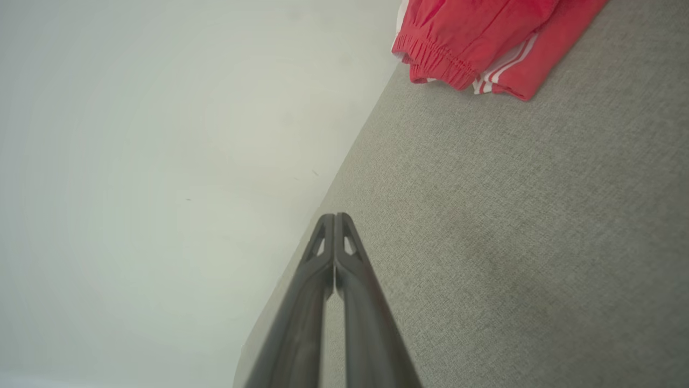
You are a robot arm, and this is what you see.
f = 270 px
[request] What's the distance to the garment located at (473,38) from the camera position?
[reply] 6.8 in
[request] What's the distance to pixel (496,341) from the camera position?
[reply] 5.9 in
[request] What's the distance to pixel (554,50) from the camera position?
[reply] 6.4 in
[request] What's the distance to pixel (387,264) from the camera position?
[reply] 10.1 in
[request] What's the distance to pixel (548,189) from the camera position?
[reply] 6.0 in
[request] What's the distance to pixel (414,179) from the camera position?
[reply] 10.4 in
